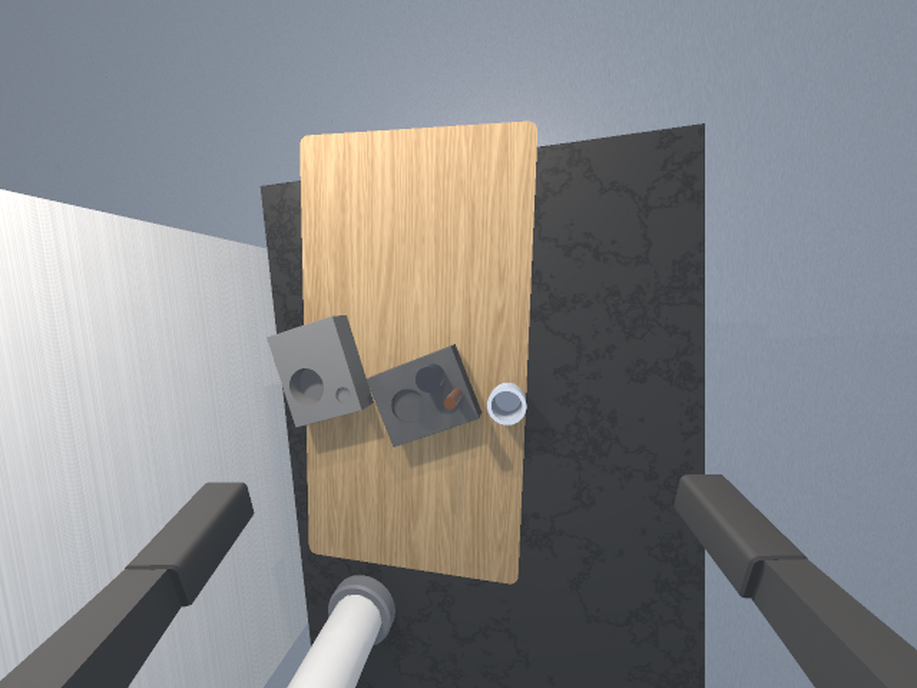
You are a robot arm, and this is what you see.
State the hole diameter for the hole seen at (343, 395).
About 0.02m

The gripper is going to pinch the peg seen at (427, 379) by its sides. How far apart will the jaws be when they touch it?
About 0.03m

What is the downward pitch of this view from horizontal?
About 78 degrees

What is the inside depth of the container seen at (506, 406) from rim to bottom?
About 0.03m

